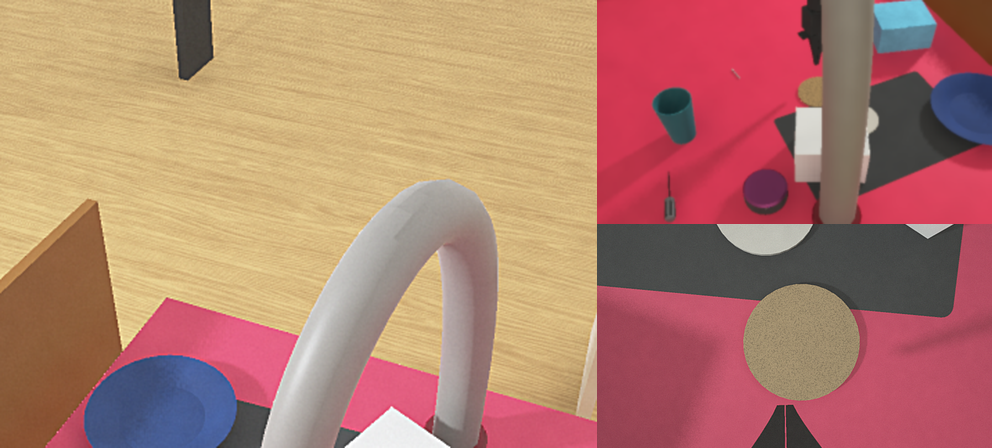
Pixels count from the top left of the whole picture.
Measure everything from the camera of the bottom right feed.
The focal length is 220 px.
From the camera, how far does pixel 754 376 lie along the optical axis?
193 millimetres

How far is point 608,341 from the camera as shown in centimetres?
18.8

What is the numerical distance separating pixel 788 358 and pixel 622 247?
6.54 inches

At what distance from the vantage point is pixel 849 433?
20.6 cm

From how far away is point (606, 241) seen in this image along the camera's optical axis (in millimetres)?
183

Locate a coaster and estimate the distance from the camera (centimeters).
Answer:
[801, 342], 19.4 centimeters

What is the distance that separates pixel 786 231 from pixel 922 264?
122 mm

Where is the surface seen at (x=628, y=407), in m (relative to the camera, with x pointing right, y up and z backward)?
(-0.143, -0.062, -0.192)

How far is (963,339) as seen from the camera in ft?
0.68

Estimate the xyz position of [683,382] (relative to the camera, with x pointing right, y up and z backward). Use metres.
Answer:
(-0.096, -0.041, -0.194)

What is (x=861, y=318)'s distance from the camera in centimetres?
20.0

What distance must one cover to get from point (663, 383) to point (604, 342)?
0.06 m

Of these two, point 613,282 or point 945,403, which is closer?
point 613,282

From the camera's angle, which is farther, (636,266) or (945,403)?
(945,403)

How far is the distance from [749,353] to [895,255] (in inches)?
6.02

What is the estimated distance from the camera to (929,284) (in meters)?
0.20

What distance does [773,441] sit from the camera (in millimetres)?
99
